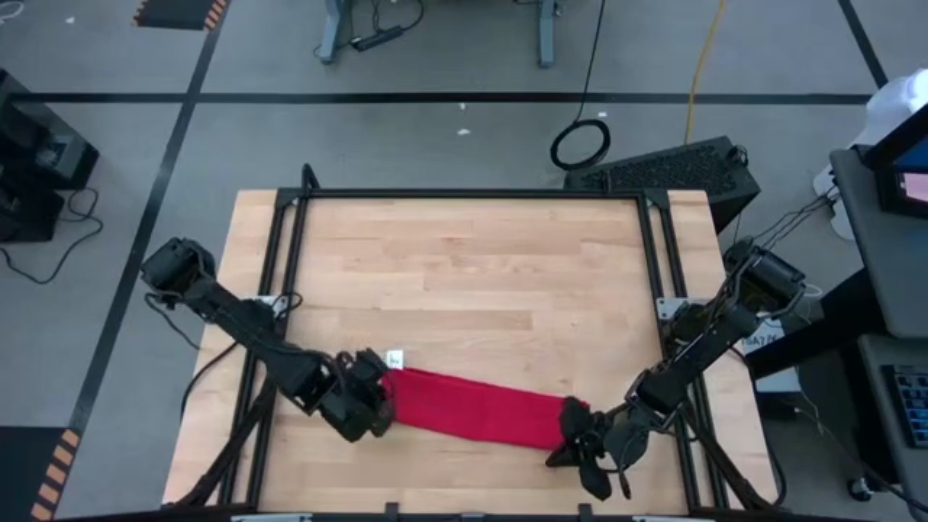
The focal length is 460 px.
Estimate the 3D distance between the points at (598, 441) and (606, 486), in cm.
6.9
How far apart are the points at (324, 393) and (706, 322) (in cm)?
68.8
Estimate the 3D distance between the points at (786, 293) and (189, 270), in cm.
87.4
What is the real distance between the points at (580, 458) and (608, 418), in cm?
8.7
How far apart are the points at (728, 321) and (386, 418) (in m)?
0.565
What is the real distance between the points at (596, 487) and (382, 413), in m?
0.376
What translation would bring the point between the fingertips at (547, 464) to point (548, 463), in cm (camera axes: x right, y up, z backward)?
0.1, 0.7, 1.0
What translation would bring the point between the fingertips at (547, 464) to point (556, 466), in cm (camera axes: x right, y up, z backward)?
1.4, 0.2, 1.1
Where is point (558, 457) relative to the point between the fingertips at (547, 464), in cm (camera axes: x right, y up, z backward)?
1.7, 2.3, 2.3
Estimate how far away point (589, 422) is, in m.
0.796
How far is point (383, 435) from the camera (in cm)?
81.0
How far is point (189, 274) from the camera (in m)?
0.701
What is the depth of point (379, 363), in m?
0.827
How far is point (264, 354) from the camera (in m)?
0.688
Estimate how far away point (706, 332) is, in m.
0.688
